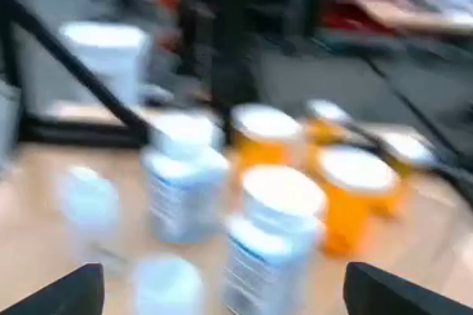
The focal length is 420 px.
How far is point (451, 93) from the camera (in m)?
3.433
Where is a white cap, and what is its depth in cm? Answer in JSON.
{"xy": [352, 167], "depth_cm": 27.3}
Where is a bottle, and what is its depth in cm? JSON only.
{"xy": [274, 229], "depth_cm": 21.1}
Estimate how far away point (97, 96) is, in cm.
66.3
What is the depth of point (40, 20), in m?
0.610
